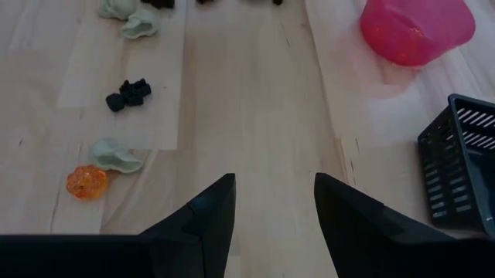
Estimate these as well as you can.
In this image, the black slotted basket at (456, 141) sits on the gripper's right.
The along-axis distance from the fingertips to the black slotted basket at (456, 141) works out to 8 centimetres.
